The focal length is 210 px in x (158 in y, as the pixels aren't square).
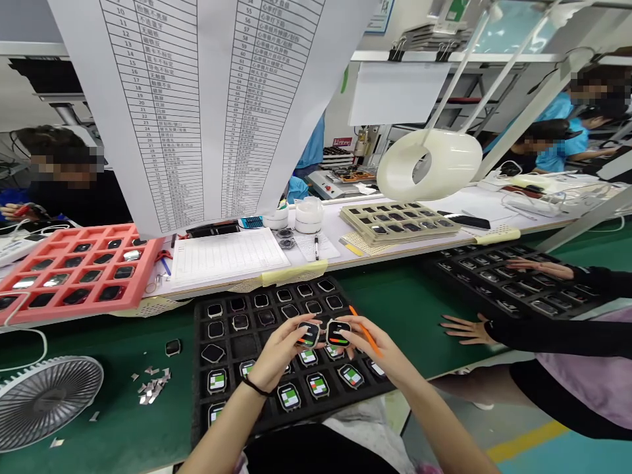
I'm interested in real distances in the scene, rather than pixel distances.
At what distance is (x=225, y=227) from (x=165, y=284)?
0.894 ft

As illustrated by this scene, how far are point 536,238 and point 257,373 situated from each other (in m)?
1.342

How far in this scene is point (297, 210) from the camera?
65.6cm

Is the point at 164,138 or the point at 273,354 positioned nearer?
the point at 164,138

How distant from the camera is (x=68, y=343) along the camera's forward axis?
0.530 metres

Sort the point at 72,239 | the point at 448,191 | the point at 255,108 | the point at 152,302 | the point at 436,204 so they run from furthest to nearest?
the point at 436,204 > the point at 72,239 > the point at 152,302 > the point at 448,191 > the point at 255,108

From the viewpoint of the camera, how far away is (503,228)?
33.59 inches

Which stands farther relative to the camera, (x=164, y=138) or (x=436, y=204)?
(x=436, y=204)

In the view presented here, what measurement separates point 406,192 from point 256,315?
1.717 feet

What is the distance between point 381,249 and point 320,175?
97.6 centimetres

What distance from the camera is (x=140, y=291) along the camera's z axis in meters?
0.414

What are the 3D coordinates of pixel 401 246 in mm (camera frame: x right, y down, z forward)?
(255, 37, 704)

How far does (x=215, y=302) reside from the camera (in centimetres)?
57.1

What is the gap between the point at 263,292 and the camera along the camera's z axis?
2.044 feet

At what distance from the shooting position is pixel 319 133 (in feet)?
6.003

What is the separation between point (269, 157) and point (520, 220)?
1.021 m

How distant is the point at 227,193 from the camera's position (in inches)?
10.73

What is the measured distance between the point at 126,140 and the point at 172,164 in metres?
0.045

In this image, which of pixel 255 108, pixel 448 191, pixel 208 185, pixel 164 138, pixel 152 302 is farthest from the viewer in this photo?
pixel 152 302

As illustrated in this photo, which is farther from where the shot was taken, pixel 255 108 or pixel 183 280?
pixel 183 280

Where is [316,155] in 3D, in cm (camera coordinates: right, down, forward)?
(-1.5, -100.6, 199.5)

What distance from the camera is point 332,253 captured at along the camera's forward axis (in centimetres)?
62.2

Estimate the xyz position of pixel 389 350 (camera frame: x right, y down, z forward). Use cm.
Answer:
(10.0, 21.3, 31.7)
